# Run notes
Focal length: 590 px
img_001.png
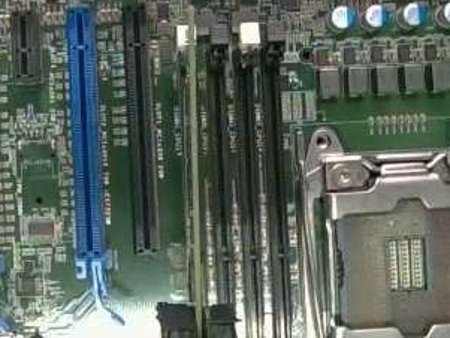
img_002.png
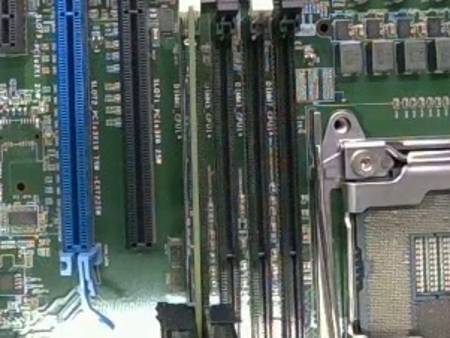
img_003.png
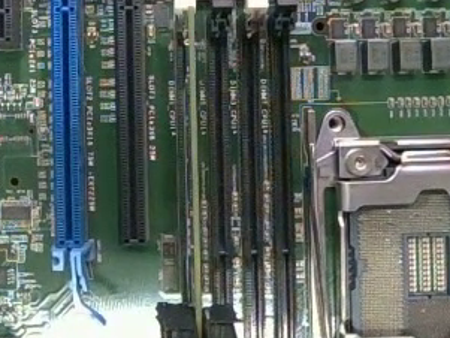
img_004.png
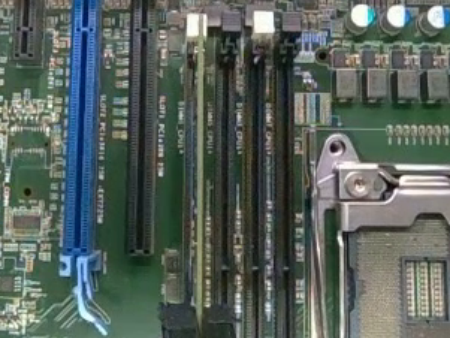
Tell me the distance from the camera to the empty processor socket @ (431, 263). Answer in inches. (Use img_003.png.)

8.0 inches

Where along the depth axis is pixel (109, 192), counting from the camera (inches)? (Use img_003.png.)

7.6 inches

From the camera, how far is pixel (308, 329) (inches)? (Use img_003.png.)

8.0 inches

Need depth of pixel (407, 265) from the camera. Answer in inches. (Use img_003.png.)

7.9 inches

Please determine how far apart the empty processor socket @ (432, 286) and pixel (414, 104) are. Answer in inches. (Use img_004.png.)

2.4 inches

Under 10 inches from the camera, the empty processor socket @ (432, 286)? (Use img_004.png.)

yes

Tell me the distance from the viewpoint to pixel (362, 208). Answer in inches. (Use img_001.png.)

8.7 inches

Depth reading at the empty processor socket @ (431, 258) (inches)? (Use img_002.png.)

8.0 inches

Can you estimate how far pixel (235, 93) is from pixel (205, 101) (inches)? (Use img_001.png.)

0.4 inches

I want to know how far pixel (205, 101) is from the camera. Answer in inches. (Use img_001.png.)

8.6 inches

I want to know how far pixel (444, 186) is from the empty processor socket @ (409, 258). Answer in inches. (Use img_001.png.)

1.2 inches

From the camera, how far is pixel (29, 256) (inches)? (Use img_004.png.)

7.9 inches

